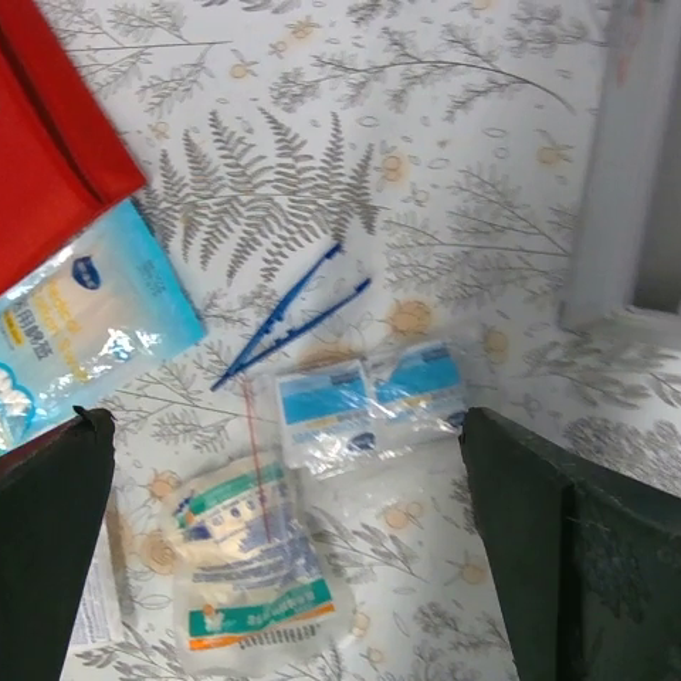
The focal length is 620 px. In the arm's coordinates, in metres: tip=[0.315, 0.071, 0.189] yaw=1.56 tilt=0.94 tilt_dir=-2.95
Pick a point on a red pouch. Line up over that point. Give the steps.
Red pouch: pixel (20, 166)
Going straight down, the gripper lands at: (384, 392)
Gap right in the image ≈ -0.207 m
Gap up in the image ≈ 0.132 m
Image right, in the arm's axes = (cos(yaw), sin(yaw)) = (cos(1.56), sin(1.56)) = (0.011, 1.000)
Image up, in the arm's axes = (-sin(yaw), cos(yaw)) = (-1.000, 0.011)
Move = gap right * image right + gap up * image up = -0.207 * (0.011, 1.000) + 0.132 * (-1.000, 0.011) = (-0.134, -0.206) m
Target = tip + move = (0.315, 0.071) + (-0.134, -0.206) = (0.181, -0.135) m
Distance to move = sqrt((-0.134)^2 + (-0.206)^2) = 0.246 m
Lined up already (within 0.02 m)? 0.246 >= 0.02, so no
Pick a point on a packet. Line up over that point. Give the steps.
Packet: pixel (95, 319)
Going straight down, the gripper lands at: (384, 392)
Gap right in the image ≈ -0.171 m
Gap up in the image ≈ 0.042 m
Image right, in the arm's axes = (cos(yaw), sin(yaw)) = (cos(1.56), sin(1.56)) = (0.011, 1.000)
Image up, in the arm's axes = (-sin(yaw), cos(yaw)) = (-1.000, 0.011)
Move = gap right * image right + gap up * image up = -0.171 * (0.011, 1.000) + 0.042 * (-1.000, 0.011) = (-0.044, -0.171) m
Target = tip + move = (0.315, 0.071) + (-0.044, -0.171) = (0.271, -0.100) m
Distance to move = sqrt((-0.044)^2 + (-0.171)^2) = 0.177 m
Lined up already (within 0.02 m)? 0.177 >= 0.02, so no
